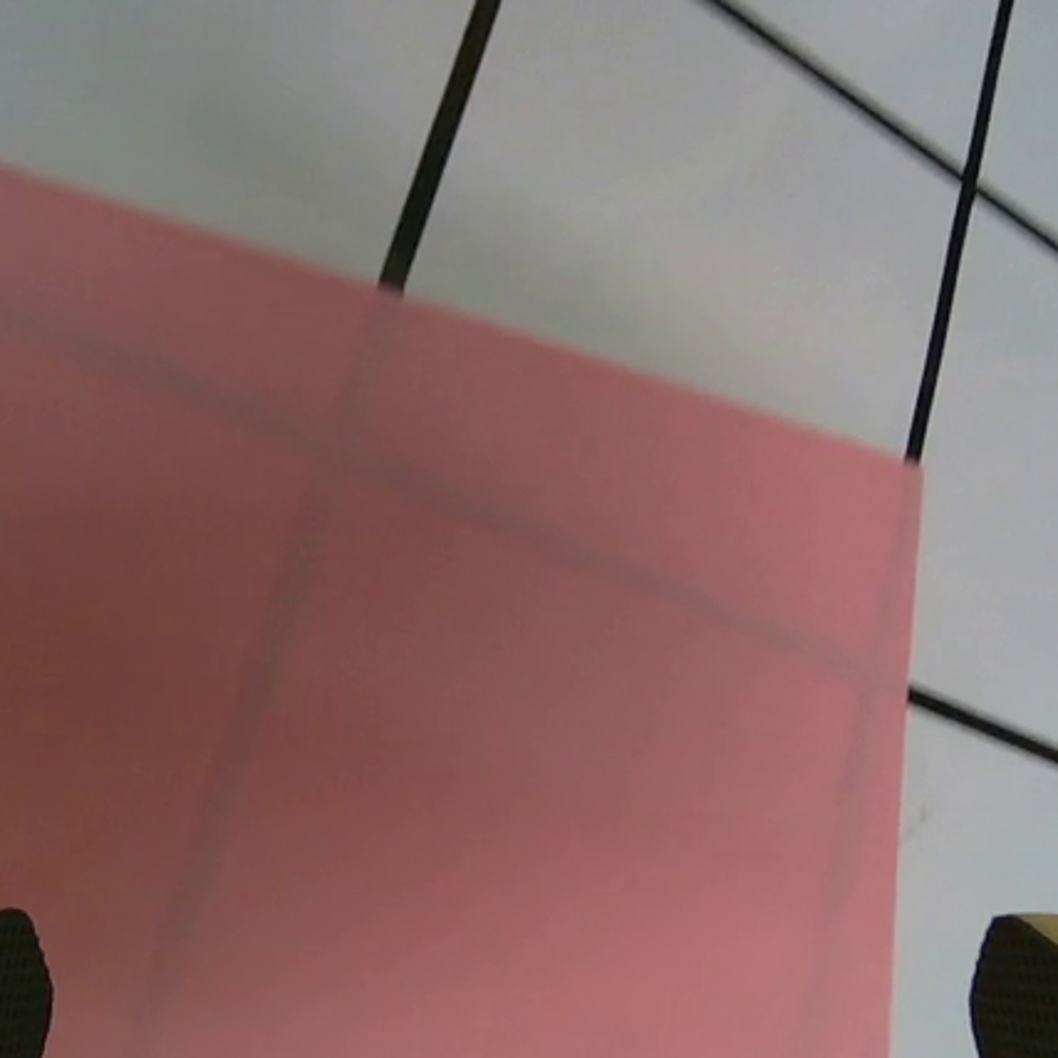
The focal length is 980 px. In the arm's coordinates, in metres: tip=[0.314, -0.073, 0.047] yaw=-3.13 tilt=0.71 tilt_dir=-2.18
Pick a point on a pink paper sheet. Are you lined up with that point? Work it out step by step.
Pink paper sheet: at (397, 680)
Going straight down, the gripper lands at: (372, 885)
Offset right in the picture ≈ 0.003 m
Offset up in the picture ≈ 0.027 m
Picture right, in the arm's axes = (cos(yaw), sin(yaw)) = (cos(-3.13), sin(-3.13)) = (-1.000, -0.012)
Picture up, in the arm's axes = (-sin(yaw), cos(yaw)) = (0.012, -1.000)
Move = offset right × picture right + offset up × picture up = 0.003 × (-1.000, -0.012) + 0.027 × (0.012, -1.000) = (-0.003, -0.027) m
New position = tip + move = (0.314, -0.073) + (-0.003, -0.027) = (0.311, -0.100) m
Distance to move = √((-0.003)² + (-0.027)²) = 0.027 m
Lined up (within 0.02 m)? 0.027 ≥ 0.02, so no
